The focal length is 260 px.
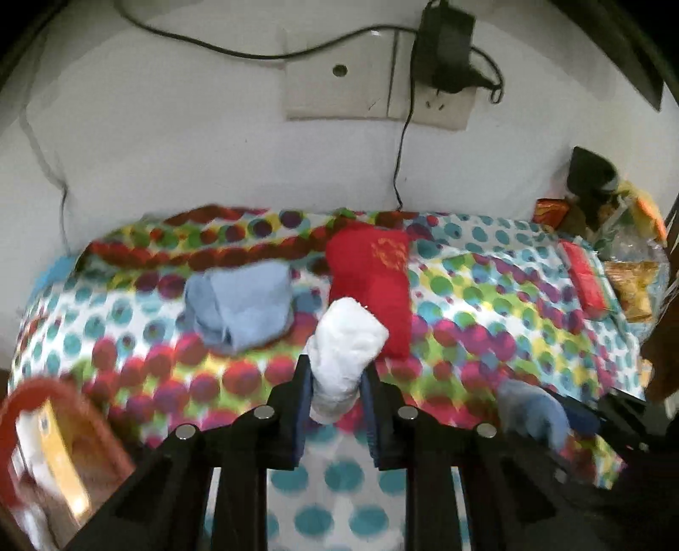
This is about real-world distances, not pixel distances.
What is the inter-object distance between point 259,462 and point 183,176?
0.790 ft

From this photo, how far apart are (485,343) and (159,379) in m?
0.271

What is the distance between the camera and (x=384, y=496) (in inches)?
4.99

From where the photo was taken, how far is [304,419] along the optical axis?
0.085 m

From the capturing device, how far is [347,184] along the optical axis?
0.243 metres

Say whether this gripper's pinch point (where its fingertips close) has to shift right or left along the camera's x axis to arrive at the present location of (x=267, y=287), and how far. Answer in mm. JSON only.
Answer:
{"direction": "left", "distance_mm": 46}

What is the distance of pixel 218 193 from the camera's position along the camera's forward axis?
22.3 cm

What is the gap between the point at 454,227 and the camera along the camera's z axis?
0.911 ft

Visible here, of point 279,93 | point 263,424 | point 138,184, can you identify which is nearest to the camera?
point 263,424

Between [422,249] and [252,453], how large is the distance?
0.750 feet

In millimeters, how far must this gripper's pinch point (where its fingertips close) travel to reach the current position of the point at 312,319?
77

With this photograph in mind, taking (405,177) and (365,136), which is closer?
(365,136)

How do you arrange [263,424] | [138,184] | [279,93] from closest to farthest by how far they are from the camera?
[263,424]
[279,93]
[138,184]

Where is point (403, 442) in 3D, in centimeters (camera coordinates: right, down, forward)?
(2.2, 4.7, 7.0)

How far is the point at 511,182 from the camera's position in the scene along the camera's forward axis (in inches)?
10.14

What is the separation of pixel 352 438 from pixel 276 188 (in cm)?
22.3

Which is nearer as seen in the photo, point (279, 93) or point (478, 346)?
point (279, 93)

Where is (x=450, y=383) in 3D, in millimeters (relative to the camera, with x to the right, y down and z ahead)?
(88, 70, 174)

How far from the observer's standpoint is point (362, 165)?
0.227 meters

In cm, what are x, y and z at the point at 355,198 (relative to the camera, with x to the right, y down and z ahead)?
(2.2, -9.7, 25.8)

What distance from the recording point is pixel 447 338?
19.8 centimetres

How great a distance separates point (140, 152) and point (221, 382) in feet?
0.707

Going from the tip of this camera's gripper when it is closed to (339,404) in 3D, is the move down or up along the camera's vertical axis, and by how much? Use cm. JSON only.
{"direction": "down", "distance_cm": 2.0}

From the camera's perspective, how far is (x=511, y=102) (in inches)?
6.64

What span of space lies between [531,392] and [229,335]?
202 millimetres

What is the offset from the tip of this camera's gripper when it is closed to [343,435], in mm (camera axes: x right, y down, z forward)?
(6, 60, 22)
